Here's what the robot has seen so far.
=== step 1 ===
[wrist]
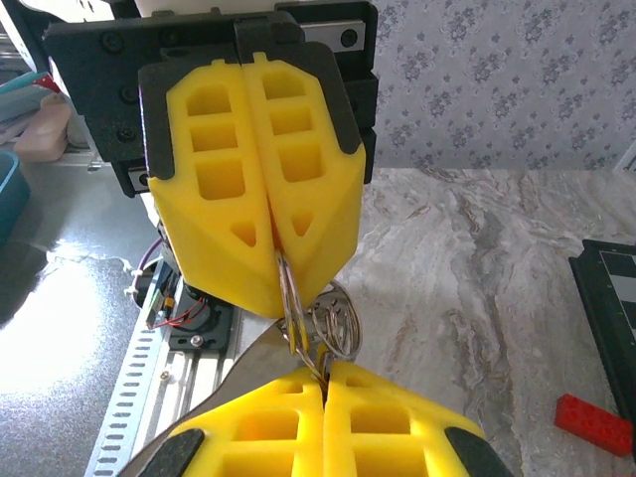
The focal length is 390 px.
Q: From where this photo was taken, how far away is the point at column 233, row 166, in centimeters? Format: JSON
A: {"answer_cm": 8.9}
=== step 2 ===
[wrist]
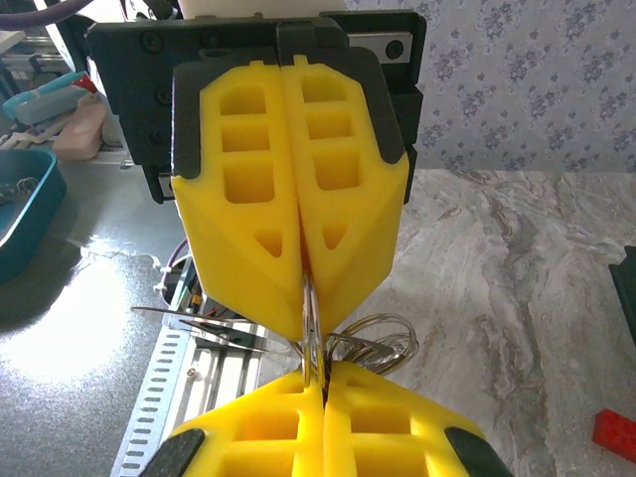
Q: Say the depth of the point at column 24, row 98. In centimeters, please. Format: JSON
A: {"answer_cm": 76.7}
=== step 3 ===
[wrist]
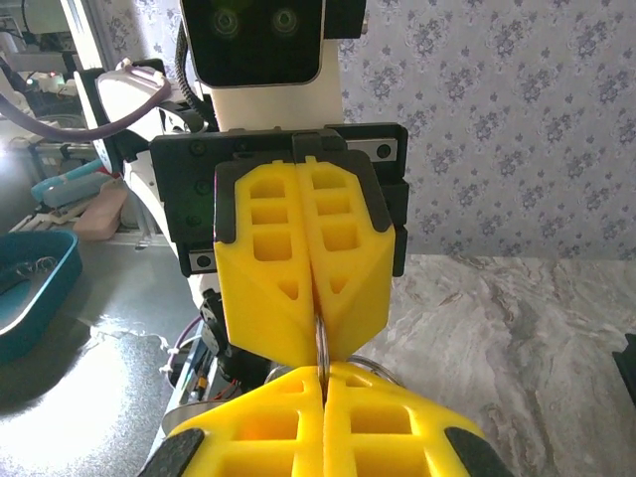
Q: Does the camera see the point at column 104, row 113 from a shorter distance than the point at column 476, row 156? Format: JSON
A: {"answer": true}
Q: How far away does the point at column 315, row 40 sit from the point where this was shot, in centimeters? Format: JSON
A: {"answer_cm": 12.8}
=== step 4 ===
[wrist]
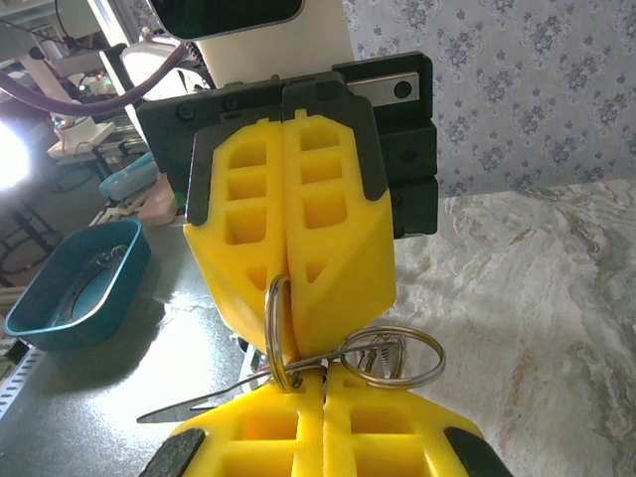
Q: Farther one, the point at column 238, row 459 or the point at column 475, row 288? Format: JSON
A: {"answer": "point at column 475, row 288"}
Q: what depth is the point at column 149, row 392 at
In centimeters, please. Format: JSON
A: {"answer_cm": 50.6}
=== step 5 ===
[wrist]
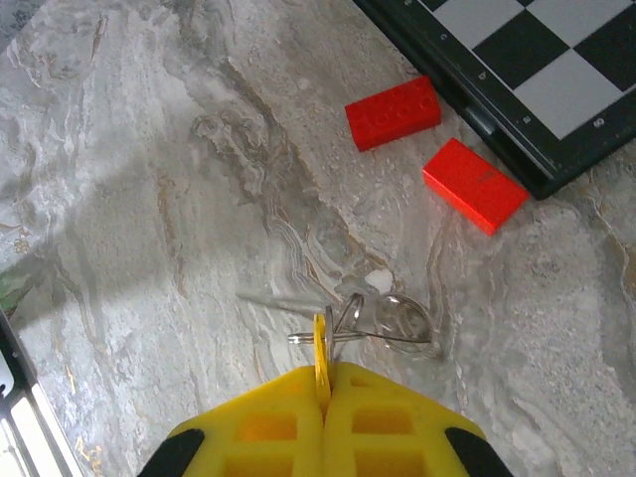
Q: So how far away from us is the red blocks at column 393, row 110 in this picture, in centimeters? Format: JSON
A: {"answer_cm": 27.4}
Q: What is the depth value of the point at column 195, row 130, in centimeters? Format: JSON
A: {"answer_cm": 35.4}
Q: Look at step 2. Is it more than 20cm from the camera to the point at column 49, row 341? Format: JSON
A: {"answer": true}
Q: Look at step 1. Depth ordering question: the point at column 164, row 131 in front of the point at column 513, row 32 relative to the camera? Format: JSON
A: {"answer": true}
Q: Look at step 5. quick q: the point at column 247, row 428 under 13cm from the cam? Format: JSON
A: {"answer": true}
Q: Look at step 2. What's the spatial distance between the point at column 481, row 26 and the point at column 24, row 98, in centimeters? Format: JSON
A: {"answer_cm": 85.1}
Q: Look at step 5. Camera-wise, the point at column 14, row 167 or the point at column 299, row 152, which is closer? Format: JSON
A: {"answer": "point at column 299, row 152"}
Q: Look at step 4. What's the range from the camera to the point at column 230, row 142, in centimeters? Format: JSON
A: {"answer_cm": 10.7}
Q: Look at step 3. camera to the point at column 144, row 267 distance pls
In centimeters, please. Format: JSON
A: {"answer_cm": 69.0}
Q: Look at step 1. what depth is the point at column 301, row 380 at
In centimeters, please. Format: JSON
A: {"answer_cm": 8.4}
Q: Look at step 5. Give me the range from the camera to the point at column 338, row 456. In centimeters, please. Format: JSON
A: {"answer_cm": 5.7}
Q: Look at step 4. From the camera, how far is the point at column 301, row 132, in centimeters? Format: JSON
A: {"answer_cm": 10.6}
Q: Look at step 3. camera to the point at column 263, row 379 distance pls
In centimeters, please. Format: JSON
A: {"answer_cm": 50.2}
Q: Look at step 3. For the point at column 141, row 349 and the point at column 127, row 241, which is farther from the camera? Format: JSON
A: {"answer": "point at column 127, row 241"}
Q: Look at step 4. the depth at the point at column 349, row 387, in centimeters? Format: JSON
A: {"answer_cm": 8.1}
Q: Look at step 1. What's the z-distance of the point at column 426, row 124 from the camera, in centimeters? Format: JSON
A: {"answer_cm": 70.3}
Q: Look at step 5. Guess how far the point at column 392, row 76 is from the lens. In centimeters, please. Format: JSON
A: {"answer_cm": 30.3}
